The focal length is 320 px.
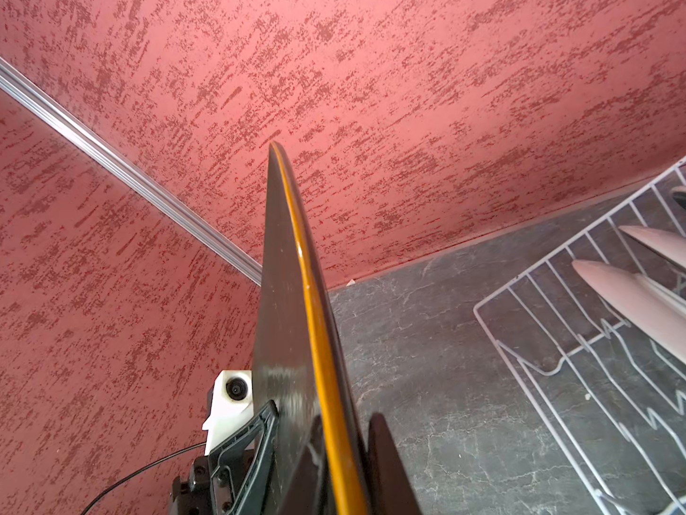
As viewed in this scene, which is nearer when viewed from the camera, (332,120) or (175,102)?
(332,120)

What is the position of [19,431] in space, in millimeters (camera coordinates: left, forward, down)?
(523, 518, 263)

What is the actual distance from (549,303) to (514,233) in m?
0.154

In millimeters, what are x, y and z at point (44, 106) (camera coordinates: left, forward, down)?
(602, 639, -285)

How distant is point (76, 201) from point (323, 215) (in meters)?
0.511

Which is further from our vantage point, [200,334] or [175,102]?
[200,334]

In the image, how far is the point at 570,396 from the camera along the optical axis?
388 millimetres

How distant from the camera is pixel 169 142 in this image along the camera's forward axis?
652 mm

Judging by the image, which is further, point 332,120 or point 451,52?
point 332,120

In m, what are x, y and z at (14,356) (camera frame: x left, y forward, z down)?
(0.551, 0.537, 0.156)

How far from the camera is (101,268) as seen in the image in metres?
0.660

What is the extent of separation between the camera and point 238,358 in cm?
83.0

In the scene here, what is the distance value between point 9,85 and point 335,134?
0.645 metres

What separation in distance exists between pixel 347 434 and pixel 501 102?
50.3 centimetres

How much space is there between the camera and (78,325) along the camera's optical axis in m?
0.609

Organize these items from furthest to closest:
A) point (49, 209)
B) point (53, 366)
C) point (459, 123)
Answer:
point (49, 209) > point (53, 366) > point (459, 123)

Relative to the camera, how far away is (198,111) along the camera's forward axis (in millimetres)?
579

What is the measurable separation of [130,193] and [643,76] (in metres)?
0.937

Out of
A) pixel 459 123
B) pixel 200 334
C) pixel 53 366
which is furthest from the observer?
pixel 200 334

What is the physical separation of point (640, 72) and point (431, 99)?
0.251 metres

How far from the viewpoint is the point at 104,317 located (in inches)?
25.26

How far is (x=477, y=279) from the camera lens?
0.574m

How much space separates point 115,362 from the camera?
636 millimetres
